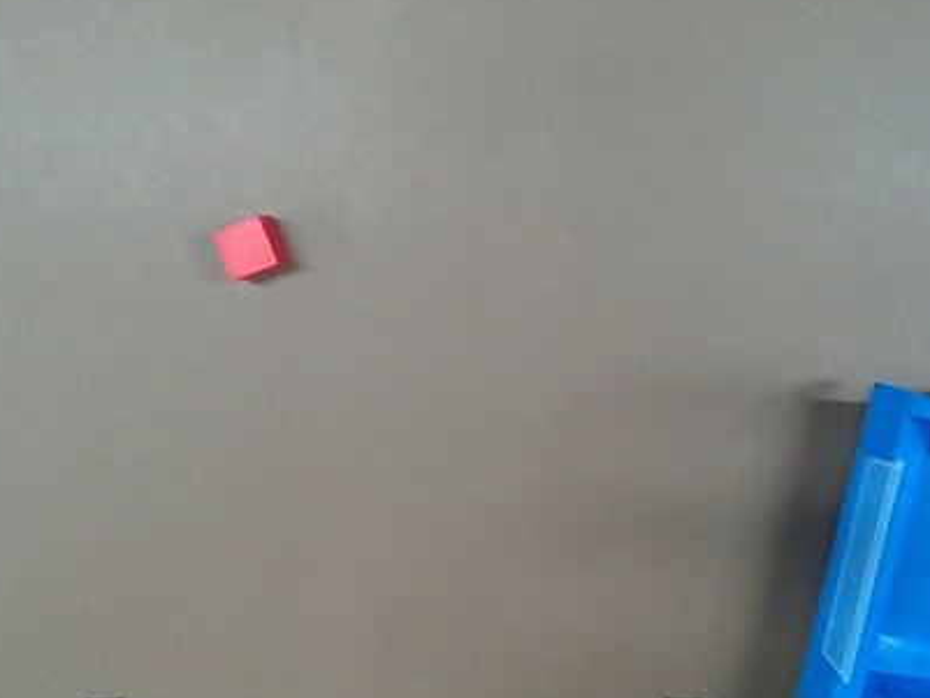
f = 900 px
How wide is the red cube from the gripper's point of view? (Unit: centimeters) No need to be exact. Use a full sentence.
Side to side, the width of the red cube is about 4 cm.

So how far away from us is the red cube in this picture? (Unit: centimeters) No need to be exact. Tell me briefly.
The depth at the red cube is 60 cm.

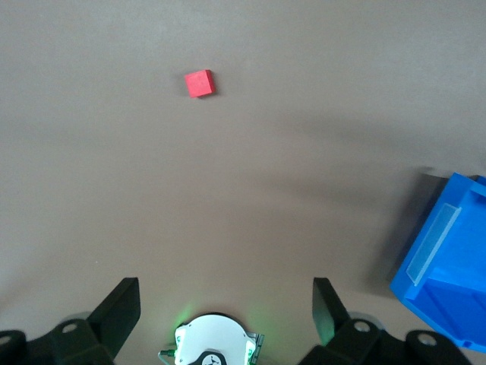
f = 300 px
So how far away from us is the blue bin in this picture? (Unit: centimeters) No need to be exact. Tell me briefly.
The depth at the blue bin is 58 cm.

